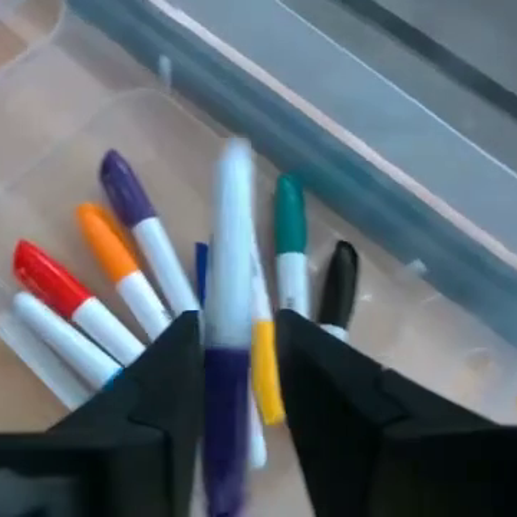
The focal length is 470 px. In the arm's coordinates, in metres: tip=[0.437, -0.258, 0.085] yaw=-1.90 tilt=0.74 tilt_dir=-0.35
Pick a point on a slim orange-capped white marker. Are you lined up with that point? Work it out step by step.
Slim orange-capped white marker: pixel (108, 244)
Spot straight below the gripper: (224, 384)
Offset right in the image ≈ -0.048 m
Offset up in the image ≈ 0.055 m
Image right, in the arm's axes = (cos(yaw), sin(yaw)) = (cos(-1.90), sin(-1.90)) = (-0.323, -0.946)
Image up, in the arm's axes = (-sin(yaw), cos(yaw)) = (0.946, -0.323)
Move = offset right × image right + offset up × image up = -0.048 × (-0.323, -0.946) + 0.055 × (0.946, -0.323) = (0.068, 0.028) m
Goal = tip + move = (0.437, -0.258) + (0.068, 0.028) = (0.505, -0.230) m
Distance to move = √(0.068² + 0.028²) = 0.074 m
Lined up (within 0.02 m)? 0.074 ≥ 0.02, so no
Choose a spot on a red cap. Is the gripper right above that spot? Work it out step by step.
Red cap: pixel (40, 273)
Spot straight below the gripper: (224, 384)
Offset right in the image ≈ -0.076 m
Offset up in the image ≈ 0.042 m
Image right, in the arm's axes = (cos(yaw), sin(yaw)) = (cos(-1.90), sin(-1.90)) = (-0.323, -0.946)
Image up, in the arm's axes = (-sin(yaw), cos(yaw)) = (0.946, -0.323)
Move = offset right × image right + offset up × image up = -0.076 × (-0.323, -0.946) + 0.042 × (0.946, -0.323) = (0.064, 0.058) m
Goal = tip + move = (0.437, -0.258) + (0.064, 0.058) = (0.501, -0.200) m
Distance to move = √(0.064² + 0.058²) = 0.086 m
Lined up (within 0.02 m)? 0.086 ≥ 0.02, so no
